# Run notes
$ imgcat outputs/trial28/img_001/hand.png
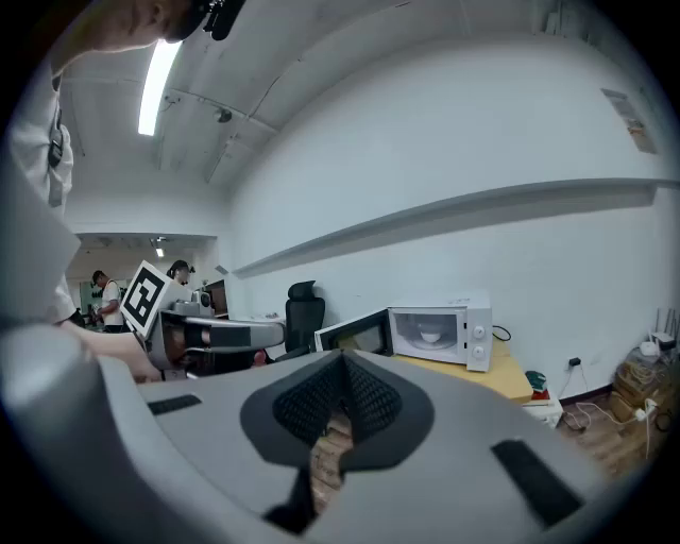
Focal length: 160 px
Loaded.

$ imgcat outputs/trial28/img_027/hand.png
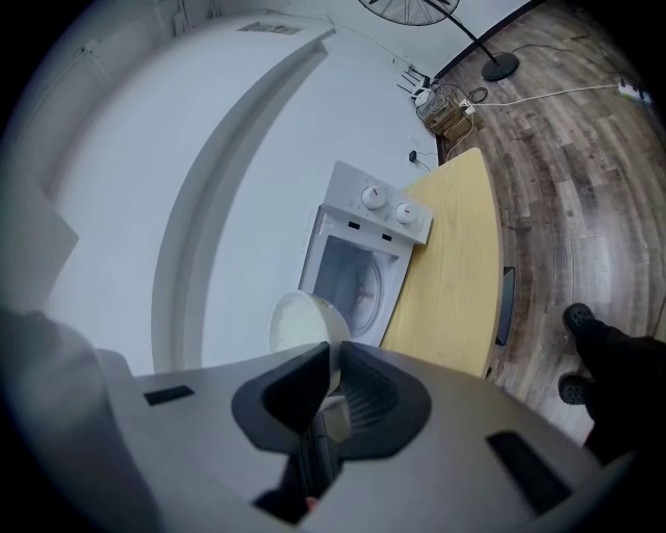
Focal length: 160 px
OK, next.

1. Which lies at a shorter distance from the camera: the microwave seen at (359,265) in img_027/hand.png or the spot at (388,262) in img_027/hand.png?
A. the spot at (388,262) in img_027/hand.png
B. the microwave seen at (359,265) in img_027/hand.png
A
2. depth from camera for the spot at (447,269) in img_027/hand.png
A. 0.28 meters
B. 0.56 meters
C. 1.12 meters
A
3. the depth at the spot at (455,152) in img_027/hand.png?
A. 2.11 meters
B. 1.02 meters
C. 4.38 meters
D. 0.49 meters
B
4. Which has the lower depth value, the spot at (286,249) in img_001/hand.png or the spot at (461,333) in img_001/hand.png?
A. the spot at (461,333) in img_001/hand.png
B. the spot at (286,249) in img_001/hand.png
A
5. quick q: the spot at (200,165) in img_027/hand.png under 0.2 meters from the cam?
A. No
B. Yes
A
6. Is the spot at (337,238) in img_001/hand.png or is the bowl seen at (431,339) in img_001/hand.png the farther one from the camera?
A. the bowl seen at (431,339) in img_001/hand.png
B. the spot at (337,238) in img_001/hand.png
B
